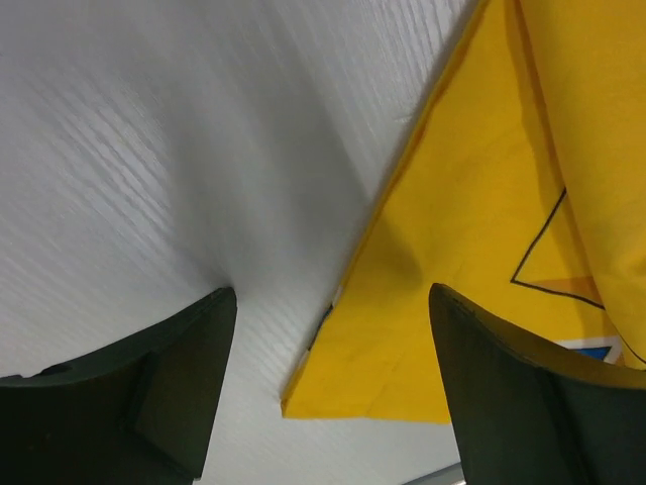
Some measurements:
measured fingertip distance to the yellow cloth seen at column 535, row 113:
92 mm
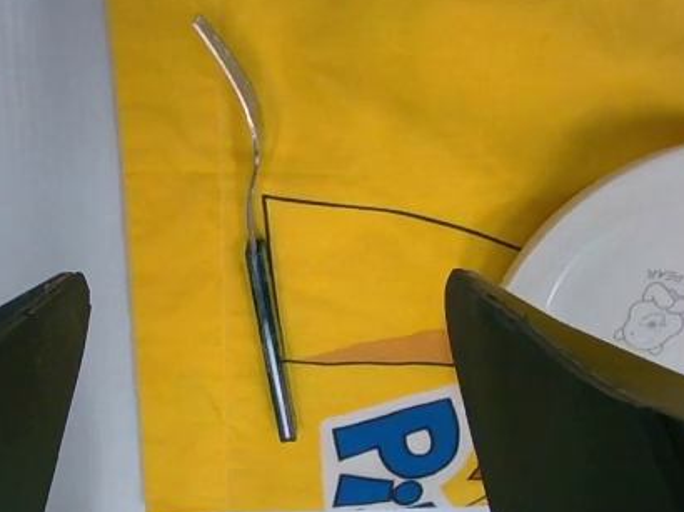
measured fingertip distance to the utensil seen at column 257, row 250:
140 mm
